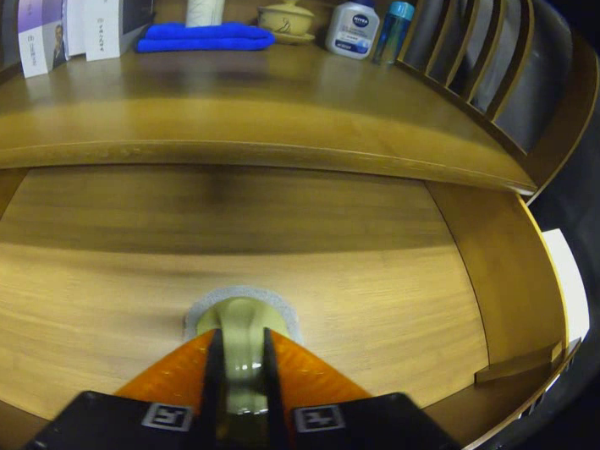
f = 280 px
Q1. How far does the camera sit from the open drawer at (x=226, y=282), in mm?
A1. 187 millimetres or so.

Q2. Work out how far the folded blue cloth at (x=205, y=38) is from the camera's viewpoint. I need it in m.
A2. It's 0.196 metres away.

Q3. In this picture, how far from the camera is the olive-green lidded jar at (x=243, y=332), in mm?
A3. Its depth is about 135 millimetres.

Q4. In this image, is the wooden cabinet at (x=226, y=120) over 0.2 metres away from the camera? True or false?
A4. false

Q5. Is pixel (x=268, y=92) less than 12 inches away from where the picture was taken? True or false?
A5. true

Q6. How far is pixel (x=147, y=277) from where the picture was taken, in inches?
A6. It's about 6.7 inches away.

